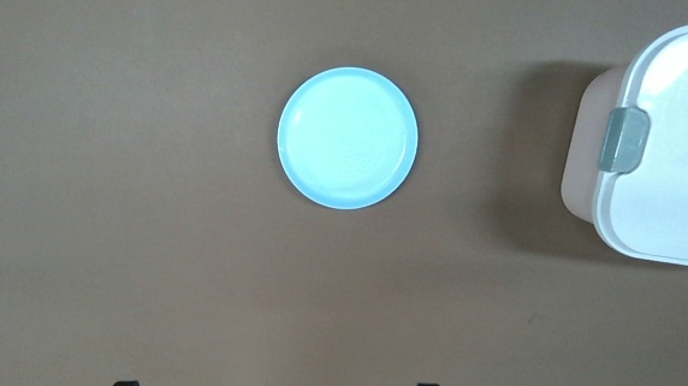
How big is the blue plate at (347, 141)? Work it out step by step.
Actual size: about 18.4 cm
Opposite edges: (347, 67), (347, 208)
Apparent size = 208 - 67 = 141 px
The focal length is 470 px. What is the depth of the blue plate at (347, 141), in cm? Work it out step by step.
Distance from the camera = focal length * actual size / apparent size = 470 * 18.4 / 141 = 61.3 cm
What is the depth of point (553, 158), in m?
0.62
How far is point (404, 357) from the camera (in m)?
0.70
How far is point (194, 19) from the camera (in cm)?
61.3
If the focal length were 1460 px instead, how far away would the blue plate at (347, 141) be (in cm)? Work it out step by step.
Distance from the camera = focal length * actual size / apparent size = 1460 * 18.4 / 141 = 190.5 cm
